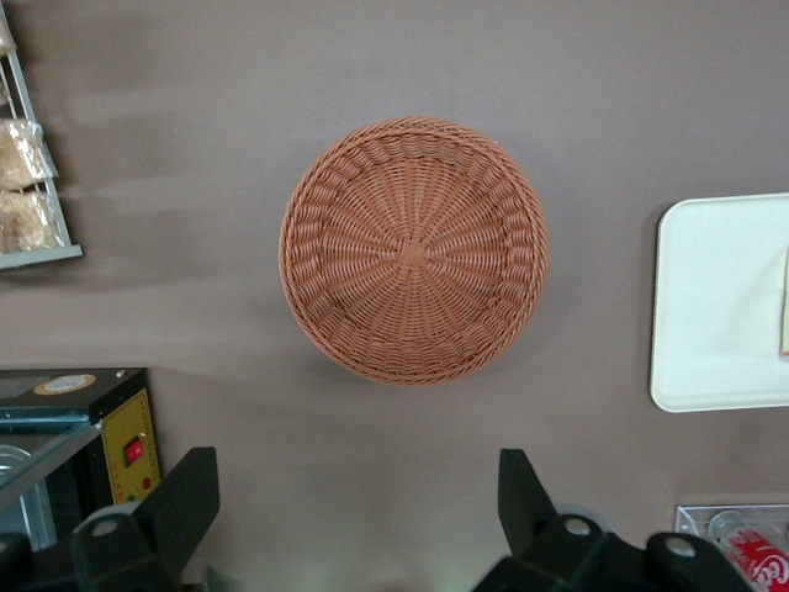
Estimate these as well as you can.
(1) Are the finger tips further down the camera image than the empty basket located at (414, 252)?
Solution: yes
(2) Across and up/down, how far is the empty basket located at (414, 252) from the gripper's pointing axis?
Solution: right by 34 millimeters and up by 44 millimeters
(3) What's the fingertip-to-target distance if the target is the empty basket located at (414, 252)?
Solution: about 415 millimeters
